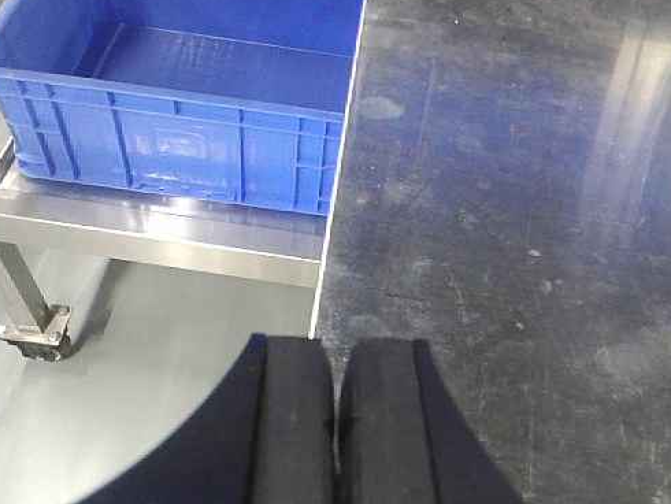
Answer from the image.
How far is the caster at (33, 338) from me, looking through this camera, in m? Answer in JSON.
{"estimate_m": 1.009}

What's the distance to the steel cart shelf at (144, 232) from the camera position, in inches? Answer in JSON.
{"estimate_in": 30.1}

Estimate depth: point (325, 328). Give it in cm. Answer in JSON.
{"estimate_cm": 27.2}

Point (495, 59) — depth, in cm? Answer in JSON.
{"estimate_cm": 38.6}

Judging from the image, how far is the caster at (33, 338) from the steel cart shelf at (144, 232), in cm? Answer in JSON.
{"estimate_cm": 37.0}

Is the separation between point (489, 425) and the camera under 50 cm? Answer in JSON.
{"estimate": true}

